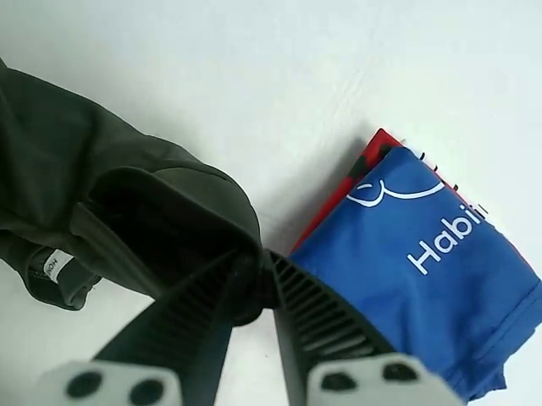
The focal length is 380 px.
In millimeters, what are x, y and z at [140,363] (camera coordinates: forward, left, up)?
(81, 27, -34)

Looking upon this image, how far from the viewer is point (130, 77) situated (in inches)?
10.51

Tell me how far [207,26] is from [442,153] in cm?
21.2

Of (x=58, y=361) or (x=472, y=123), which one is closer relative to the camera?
(x=58, y=361)

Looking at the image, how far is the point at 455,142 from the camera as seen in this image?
0.323 m

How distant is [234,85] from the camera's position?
0.282m

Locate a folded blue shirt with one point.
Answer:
(432, 263)

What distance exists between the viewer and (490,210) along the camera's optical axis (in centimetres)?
33.2

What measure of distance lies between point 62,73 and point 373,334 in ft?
0.854

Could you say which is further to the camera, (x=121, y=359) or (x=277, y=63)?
(x=277, y=63)

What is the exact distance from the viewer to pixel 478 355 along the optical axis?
25.7 cm

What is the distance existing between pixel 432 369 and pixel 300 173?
0.162 meters

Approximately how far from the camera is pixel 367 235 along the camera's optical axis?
0.818ft

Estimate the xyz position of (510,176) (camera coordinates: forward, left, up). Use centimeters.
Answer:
(33.5, -21.2, 2.0)

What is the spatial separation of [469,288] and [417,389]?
0.221m

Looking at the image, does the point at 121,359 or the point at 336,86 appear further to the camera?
the point at 336,86

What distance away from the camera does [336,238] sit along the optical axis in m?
0.245

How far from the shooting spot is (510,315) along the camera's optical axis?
25.8 cm
